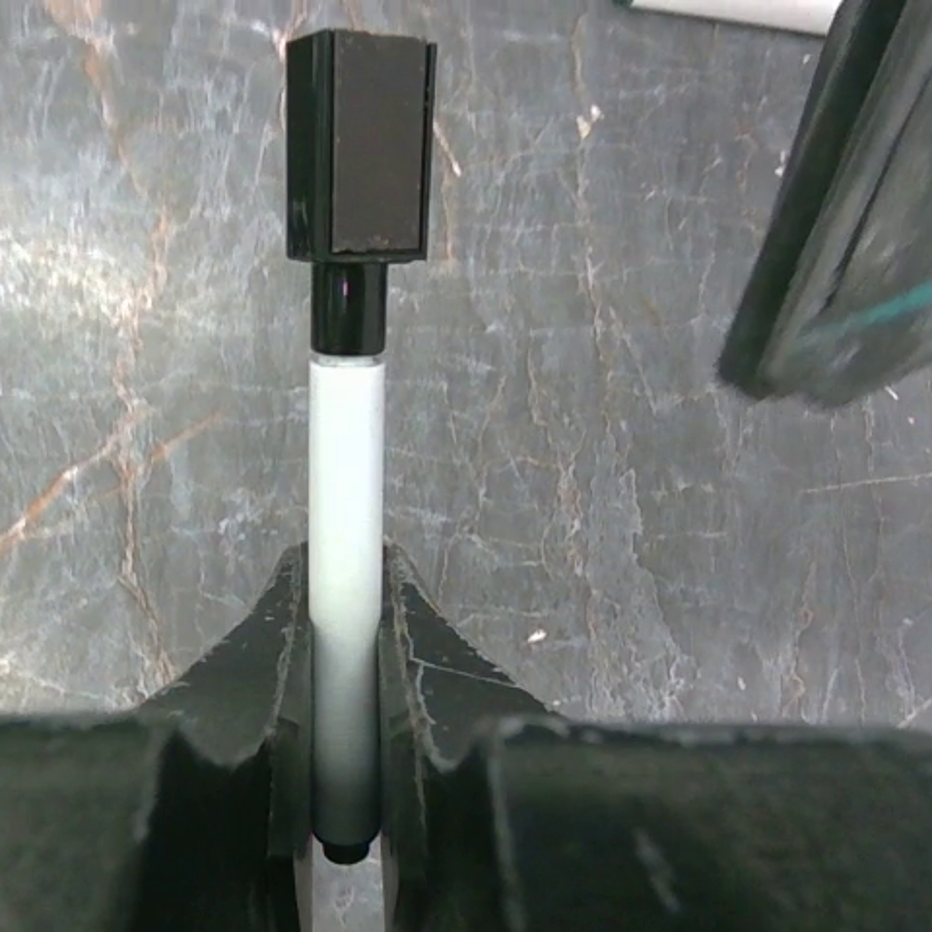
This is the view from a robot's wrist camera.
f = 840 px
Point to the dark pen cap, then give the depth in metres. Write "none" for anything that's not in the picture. [360, 146], 0.088 m
